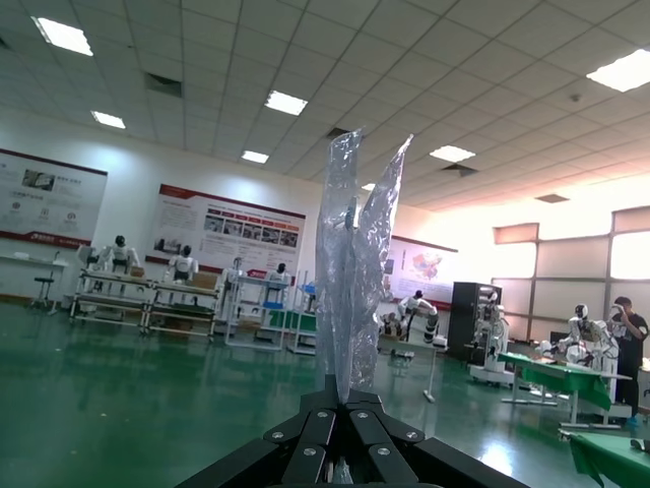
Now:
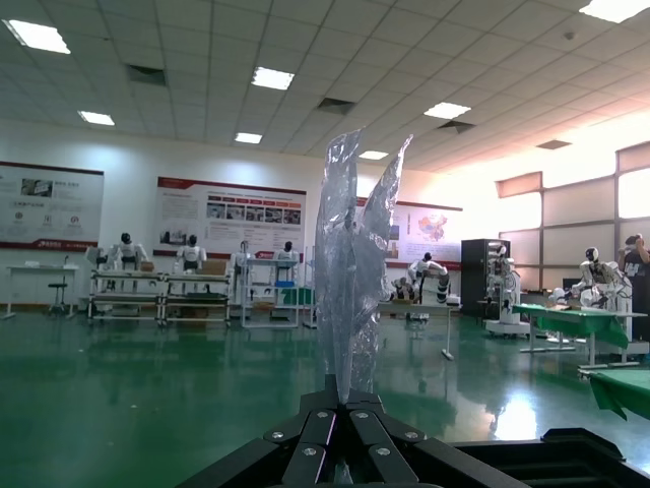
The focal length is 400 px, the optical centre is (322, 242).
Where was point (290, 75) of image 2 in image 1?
[304, 102]
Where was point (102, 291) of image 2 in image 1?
[88, 291]
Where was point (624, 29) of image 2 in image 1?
[627, 98]
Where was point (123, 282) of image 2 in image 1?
[111, 284]
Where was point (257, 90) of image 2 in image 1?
[269, 113]
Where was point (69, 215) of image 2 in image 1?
[67, 211]
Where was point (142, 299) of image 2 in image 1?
[128, 304]
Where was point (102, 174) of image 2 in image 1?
[105, 174]
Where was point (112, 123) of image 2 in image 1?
[123, 126]
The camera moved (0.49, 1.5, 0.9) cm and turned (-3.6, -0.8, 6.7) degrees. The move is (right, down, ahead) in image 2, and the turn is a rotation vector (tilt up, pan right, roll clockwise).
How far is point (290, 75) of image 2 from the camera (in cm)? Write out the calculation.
Same point in image 1: (304, 102)
Lens distortion: small
With the camera's turn undone = (304, 102) rotated by (3.6, 0.8, -6.7) degrees = (291, 76)
Shift in x = 291 - 290 = 1 px, too small to triangulate
Estimated depth ≈ 548.6 cm
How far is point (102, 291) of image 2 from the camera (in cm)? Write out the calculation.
Same point in image 1: (88, 291)
Lens distortion: small
With the camera's turn undone = (88, 291) rotated by (3.6, 0.8, -6.7) degrees = (103, 292)
Shift in x = 103 - 102 = 1 px, too small to triangulate
Estimated depth ≈ 668.0 cm
